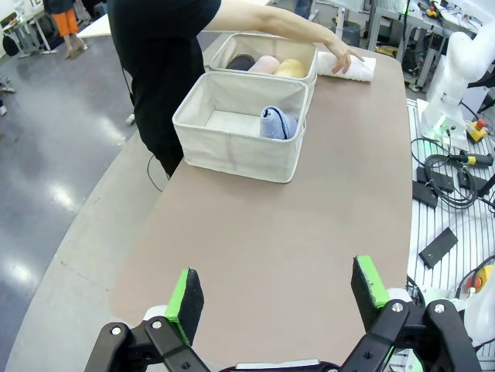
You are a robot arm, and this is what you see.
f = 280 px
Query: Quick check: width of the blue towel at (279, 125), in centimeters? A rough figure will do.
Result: 6 centimeters.
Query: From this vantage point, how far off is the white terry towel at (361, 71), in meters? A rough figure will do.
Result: 0.83 meters.
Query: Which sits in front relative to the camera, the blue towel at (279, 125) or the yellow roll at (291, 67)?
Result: The blue towel.
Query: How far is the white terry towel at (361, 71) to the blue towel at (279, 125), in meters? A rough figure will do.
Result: 0.49 meters.
